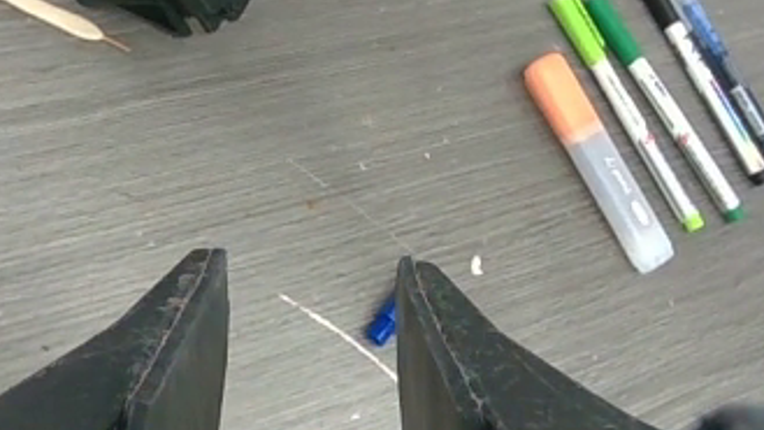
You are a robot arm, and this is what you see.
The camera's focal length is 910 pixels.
Which side of the white pen seen at x=623, y=45 is the inner side, facing the small blue cap seen at x=379, y=324, in the image, left or right? left
In a y-up frame laid over the photo, is the y component of the offset vector from the white pen seen at x=623, y=45 toward the small blue cap seen at x=379, y=324 negative or positive? negative
If paper is unrolled rightward across the image from beyond both, which of the small blue cap seen at x=379, y=324 or the light green pen seen at x=570, y=10 vanishes under it first? the small blue cap
Counting pixel rows from the top of the image, which of the light green pen seen at x=570, y=10 or the small blue cap seen at x=379, y=324 has the higher row index? the small blue cap
